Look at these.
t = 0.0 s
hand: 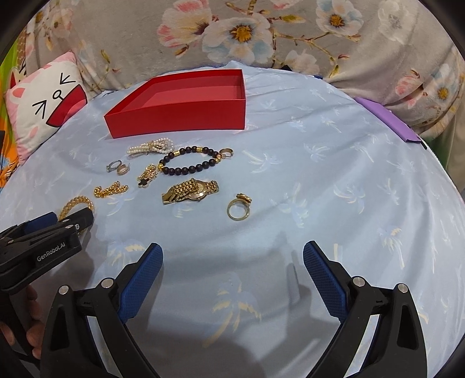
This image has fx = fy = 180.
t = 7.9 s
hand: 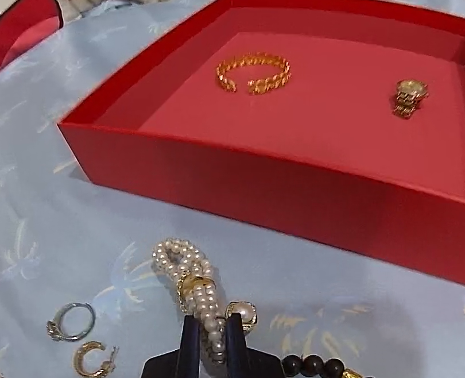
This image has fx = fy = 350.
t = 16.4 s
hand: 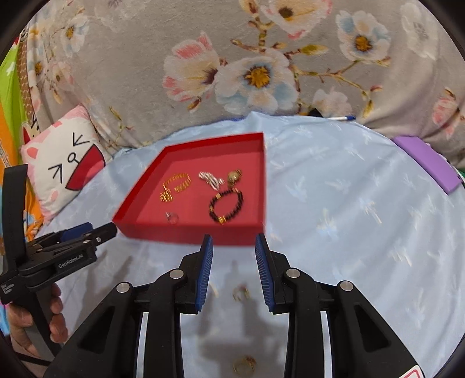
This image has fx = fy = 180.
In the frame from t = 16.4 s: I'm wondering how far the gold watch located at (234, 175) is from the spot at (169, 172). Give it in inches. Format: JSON {"result_in": 7.0}
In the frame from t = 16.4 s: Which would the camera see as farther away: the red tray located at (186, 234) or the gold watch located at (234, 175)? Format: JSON {"result": "gold watch"}
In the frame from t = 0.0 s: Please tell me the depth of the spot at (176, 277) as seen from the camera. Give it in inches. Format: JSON {"result_in": 4.7}
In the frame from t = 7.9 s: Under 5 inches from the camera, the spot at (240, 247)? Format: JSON {"result": false}
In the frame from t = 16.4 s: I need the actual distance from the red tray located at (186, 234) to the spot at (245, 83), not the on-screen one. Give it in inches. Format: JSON {"result_in": 15.8}
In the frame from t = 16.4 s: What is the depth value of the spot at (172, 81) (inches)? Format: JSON {"result_in": 16.0}
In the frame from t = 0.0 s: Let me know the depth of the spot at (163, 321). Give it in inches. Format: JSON {"result_in": 3.8}
